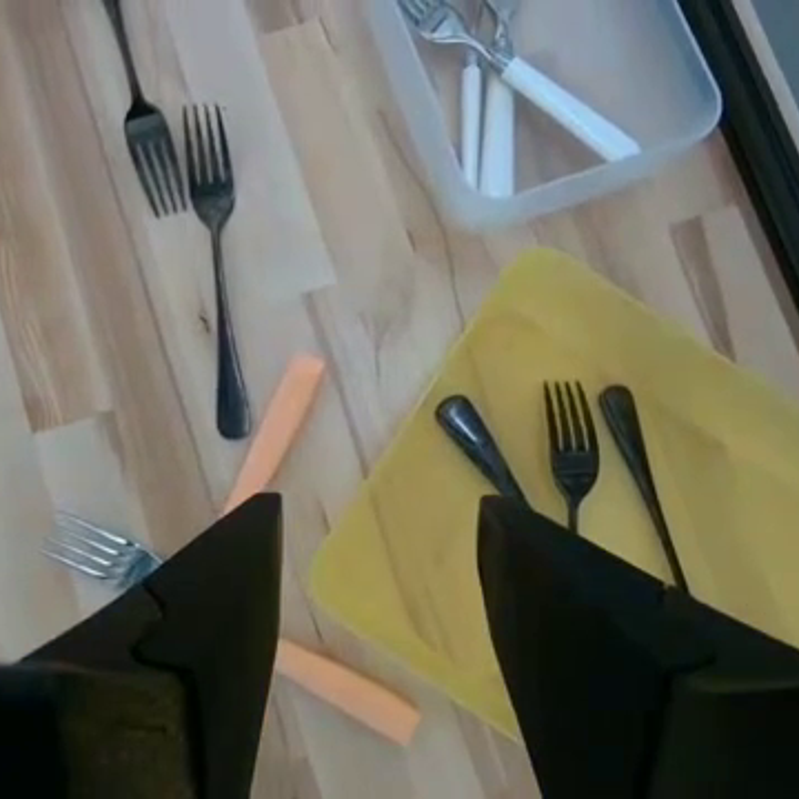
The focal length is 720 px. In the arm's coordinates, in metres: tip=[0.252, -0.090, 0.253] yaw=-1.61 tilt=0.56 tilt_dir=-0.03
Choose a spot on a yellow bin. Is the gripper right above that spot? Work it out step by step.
Yellow bin: pixel (769, 553)
Spot straight below the gripper: (338, 541)
Offset right in the image ≈ 0.215 m
Offset up in the image ≈ -0.007 m
Image right, in the arm's axes = (cos(yaw), sin(yaw)) = (cos(-1.61), sin(-1.61)) = (-0.039, -0.999)
Image up, in the arm's axes = (-sin(yaw), cos(yaw)) = (0.999, -0.039)
Move = offset right × image right + offset up × image up = 0.215 × (-0.039, -0.999) + (-0.007) × (0.999, -0.039) = (-0.015, -0.215) m
Goal = tip + move = (0.252, -0.090) + (-0.015, -0.215) = (0.237, -0.305) m
Length of the move = √((-0.015)² + (-0.215)²) = 0.216 m
Lined up (within 0.02 m)? 0.216 ≥ 0.02, so no
